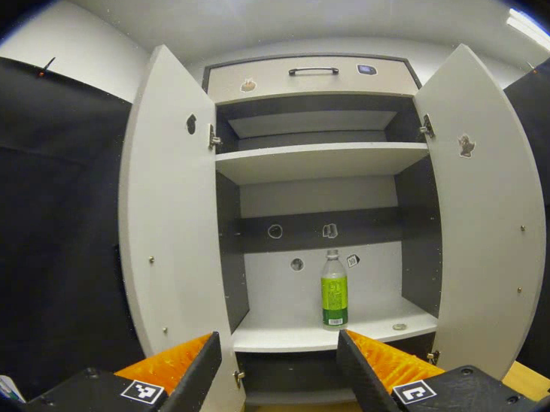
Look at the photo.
Point (284, 212) appears at a camera distance of 70.5 cm.
From the viewpoint of this photo, point (480, 302) is 26.3 cm away.
Measured point to point, point (98, 165) and point (287, 266) are 85.1 cm apart.
Seen from the camera, point (138, 289) lies at a depth of 19.7 cm.
Checking point (426, 125) against point (287, 266), the farther from the camera turns out to be point (287, 266).
